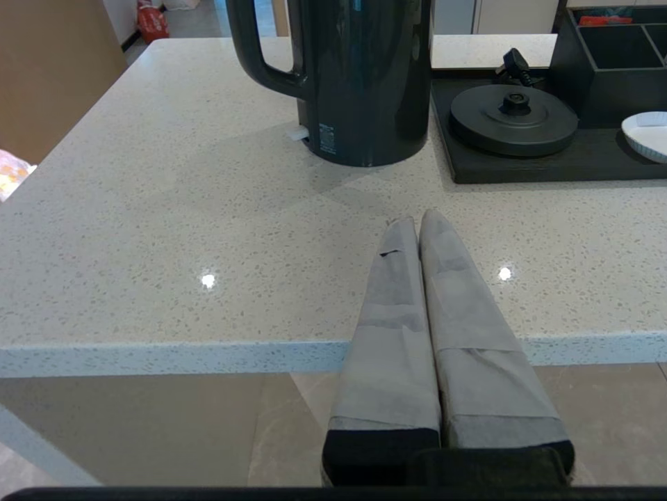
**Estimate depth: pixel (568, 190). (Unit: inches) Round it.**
The range from the camera to pixel (568, 190) is 16 inches.

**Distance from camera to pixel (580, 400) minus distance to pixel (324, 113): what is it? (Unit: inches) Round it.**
The depth of pixel (580, 400) exceeds that of pixel (324, 113) by 26 inches.

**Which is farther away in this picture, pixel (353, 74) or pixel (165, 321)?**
Given pixel (353, 74) and pixel (165, 321), the farther one from the lens is pixel (353, 74).

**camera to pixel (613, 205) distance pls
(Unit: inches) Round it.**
The camera is separated from pixel (613, 205) by 16 inches.

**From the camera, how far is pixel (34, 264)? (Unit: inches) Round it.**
The z-distance from the camera to pixel (34, 264) is 15 inches.

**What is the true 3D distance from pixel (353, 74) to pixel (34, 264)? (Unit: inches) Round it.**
The distance separating pixel (353, 74) and pixel (34, 264) is roughly 12 inches.

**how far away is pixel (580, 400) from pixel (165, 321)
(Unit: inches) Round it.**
Measured point to point, pixel (165, 321) and pixel (580, 400) are 45 inches apart.

